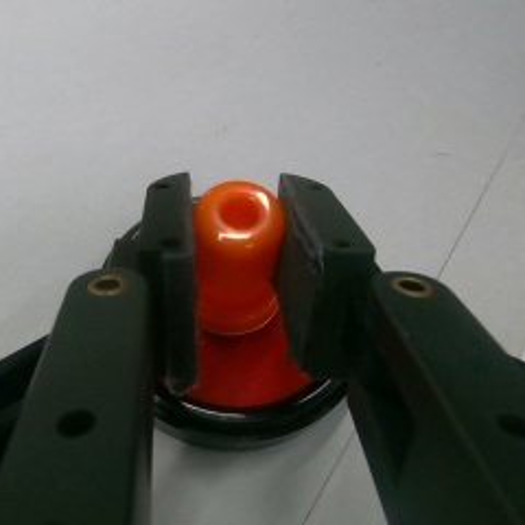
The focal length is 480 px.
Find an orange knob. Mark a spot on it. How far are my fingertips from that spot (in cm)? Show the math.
Where the fingertips would meet: at (222, 242), depth ~ 10.8 cm
Orange knob: at (237, 211), depth ~ 9.4 cm
Forward = object depth - fingertip depth = 9.4 - 10.8 = -1.4 cm
Right of the fingertips ~ 0.2 cm
Down from the fingertips ~ -0.6 cm
Distance = sqrt(forward**2 + right**2 + down**2) = sqrt((-1.4)**2 + 0.2**2 + (-0.6)**2) = 1.5 cm
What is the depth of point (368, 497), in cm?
10.5
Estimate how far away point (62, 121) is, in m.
0.17
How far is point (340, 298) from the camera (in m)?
0.08
